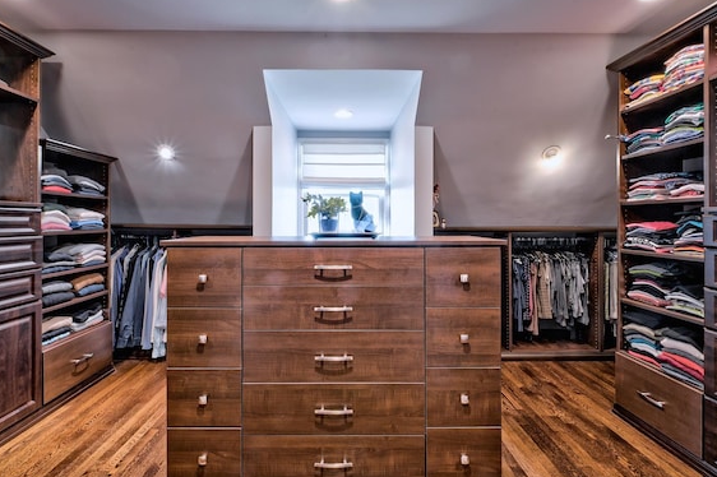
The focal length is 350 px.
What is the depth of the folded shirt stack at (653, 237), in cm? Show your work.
Edges: (624, 233), (675, 237)
Real size ~ 30.4 cm
Apparent size = sqrt((675 - 624)**2 + (237 - 233)**2) = 51 px
Distance from the camera = focal length * real size / apparent size = 350 * 30.4 / 51 = 208.6 cm
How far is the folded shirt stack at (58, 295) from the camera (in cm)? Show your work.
Edges: (42, 294), (74, 294)
Real size ~ 21.8 cm
Apparent size = 74 - 42 = 32 px
Distance from the camera = focal length * real size / apparent size = 350 * 21.8 / 32 = 238.4 cm
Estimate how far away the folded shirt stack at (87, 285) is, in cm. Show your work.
Edges: (72, 288), (105, 279)
Real size ~ 25.6 cm
Apparent size = sqrt((105 - 72)**2 + (288 - 279)**2) = 34 px
Distance from the camera = focal length * real size / apparent size = 350 * 25.6 / 34 = 263.5 cm
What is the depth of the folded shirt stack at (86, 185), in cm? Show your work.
Edges: (70, 182), (106, 188)
Real size ~ 28.0 cm
Apparent size = sqrt((106 - 70)**2 + (188 - 182)**2) = 36 px
Distance from the camera = focal length * real size / apparent size = 350 * 28.0 / 36 = 272.2 cm
